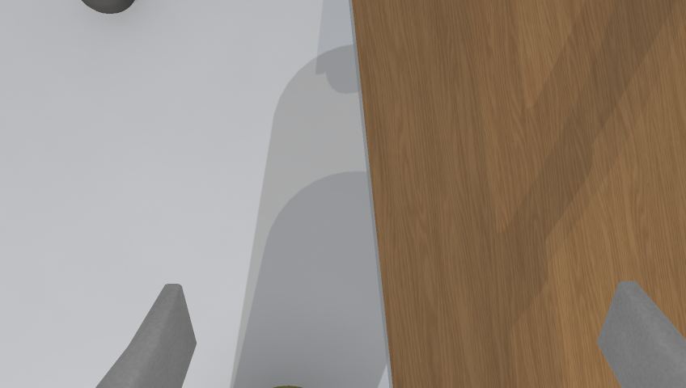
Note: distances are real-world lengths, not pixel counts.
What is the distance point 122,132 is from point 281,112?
0.072 m

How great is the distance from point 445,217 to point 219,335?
2.770ft

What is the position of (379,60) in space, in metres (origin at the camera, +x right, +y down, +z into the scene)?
(0.077, -0.281, 1.041)

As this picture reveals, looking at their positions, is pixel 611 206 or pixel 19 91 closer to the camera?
pixel 19 91

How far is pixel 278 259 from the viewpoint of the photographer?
0.225 meters

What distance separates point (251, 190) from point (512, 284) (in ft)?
2.965

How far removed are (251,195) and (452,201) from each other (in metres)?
0.843

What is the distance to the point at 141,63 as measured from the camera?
8.98 inches

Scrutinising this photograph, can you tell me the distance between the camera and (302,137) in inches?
9.14

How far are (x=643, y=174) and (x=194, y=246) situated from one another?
1.116m

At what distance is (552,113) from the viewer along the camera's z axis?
1068 millimetres

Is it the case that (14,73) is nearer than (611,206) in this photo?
Yes

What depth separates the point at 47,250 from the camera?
216 mm

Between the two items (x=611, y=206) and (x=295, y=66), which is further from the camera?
(x=611, y=206)

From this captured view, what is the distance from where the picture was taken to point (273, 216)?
0.227m

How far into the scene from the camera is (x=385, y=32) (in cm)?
104.9

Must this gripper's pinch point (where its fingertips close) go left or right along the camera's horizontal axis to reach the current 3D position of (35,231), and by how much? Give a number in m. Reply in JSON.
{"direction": "left", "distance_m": 0.146}

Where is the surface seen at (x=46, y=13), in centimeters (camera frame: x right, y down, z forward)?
(-13.5, -8.2, 22.6)

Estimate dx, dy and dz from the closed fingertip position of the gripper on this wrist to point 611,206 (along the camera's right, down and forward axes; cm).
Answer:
(56.0, -0.2, 94.3)

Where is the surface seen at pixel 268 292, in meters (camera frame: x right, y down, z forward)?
(-0.033, 0.044, 0.223)

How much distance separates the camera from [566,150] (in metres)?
1.063

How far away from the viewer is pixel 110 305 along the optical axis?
21.6 centimetres

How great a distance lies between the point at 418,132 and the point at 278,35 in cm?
82.1

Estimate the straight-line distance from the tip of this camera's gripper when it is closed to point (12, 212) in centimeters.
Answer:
18.6

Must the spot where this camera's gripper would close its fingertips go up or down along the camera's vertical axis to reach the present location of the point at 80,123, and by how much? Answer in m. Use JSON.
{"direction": "up", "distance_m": 0.060}
